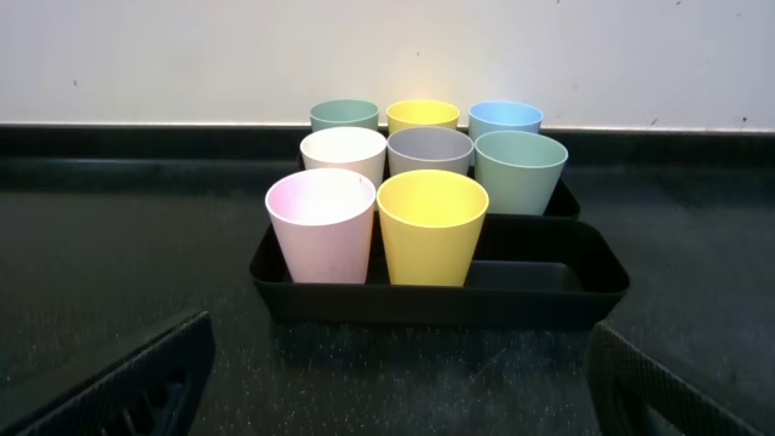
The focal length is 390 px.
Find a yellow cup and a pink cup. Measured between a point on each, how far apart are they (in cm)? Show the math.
Yellow cup: at (431, 200), depth ≈ 30.9 cm
Pink cup: at (321, 199), depth ≈ 30.6 cm
Difference in the image plane ≈ 8.6 cm
Depth difference = 30.9 - 30.6 = 0.3 cm
Straight-line distance = sqrt(difference in the image plane^2 + depth difference^2) = sqrt(8.6^2 + 0.3^2) = 8.6 cm
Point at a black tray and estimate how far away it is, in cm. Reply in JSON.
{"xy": [539, 247], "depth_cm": 33.8}
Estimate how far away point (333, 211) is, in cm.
31.0
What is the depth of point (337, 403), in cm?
23.9
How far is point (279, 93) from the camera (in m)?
0.49
